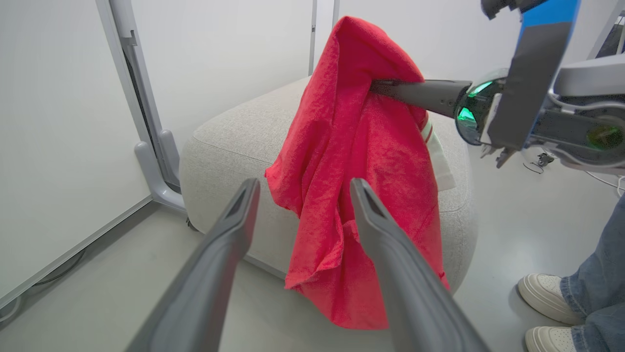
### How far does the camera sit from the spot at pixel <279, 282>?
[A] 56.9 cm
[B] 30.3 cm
A

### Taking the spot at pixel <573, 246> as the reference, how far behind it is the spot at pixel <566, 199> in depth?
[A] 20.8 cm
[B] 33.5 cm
A

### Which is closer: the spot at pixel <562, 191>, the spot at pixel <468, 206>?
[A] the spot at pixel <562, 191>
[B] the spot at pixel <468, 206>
B

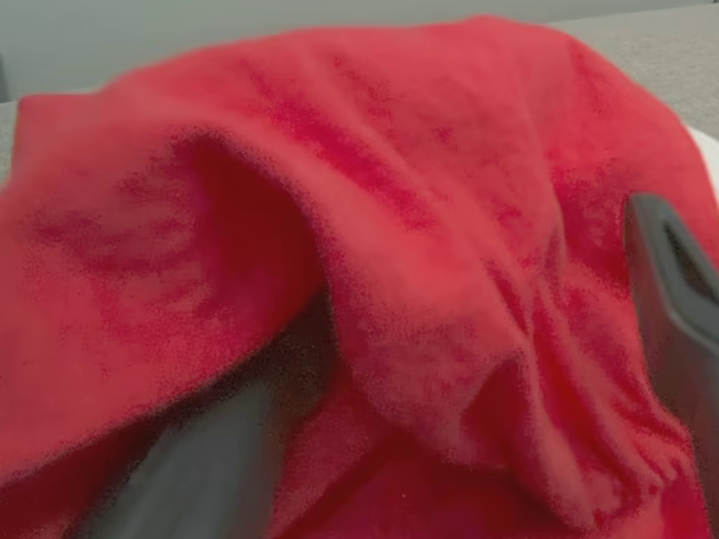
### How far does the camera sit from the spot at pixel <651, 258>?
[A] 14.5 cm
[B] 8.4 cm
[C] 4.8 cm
B

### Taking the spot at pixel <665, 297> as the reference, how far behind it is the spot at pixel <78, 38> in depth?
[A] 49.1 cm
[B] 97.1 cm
A

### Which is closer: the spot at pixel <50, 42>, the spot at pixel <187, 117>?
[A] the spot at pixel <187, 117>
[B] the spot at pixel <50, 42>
A

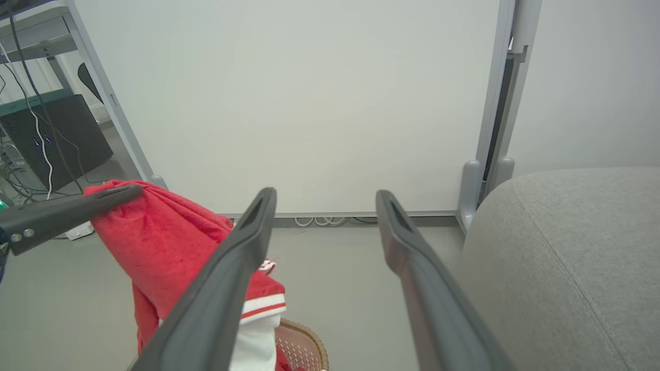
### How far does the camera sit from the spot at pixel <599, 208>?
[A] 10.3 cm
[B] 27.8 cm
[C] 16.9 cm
B

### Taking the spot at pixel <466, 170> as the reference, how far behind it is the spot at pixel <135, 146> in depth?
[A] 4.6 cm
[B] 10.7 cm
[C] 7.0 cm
B

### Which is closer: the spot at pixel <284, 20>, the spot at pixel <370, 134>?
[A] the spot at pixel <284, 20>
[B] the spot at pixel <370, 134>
A

